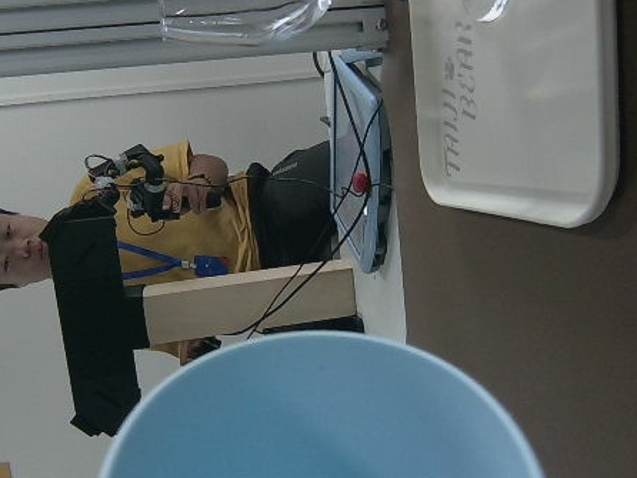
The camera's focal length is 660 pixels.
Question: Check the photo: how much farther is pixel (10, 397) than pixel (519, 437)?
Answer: roughly 219.5 centimetres

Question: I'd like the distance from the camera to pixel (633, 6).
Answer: roughly 29.2 centimetres

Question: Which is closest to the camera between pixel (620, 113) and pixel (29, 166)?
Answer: pixel (620, 113)

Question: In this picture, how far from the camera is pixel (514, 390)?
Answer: roughly 44.2 centimetres

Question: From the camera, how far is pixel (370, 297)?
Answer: roughly 114.5 centimetres

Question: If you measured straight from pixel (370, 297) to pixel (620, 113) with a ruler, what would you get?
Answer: roughly 85.1 centimetres

